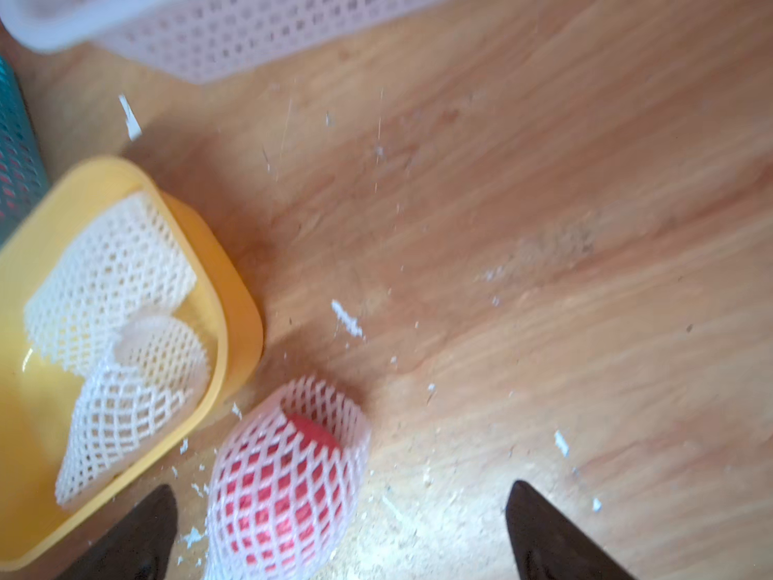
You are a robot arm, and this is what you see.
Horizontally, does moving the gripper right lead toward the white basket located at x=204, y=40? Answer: Nope.
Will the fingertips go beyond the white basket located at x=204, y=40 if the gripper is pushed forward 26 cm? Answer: Yep.
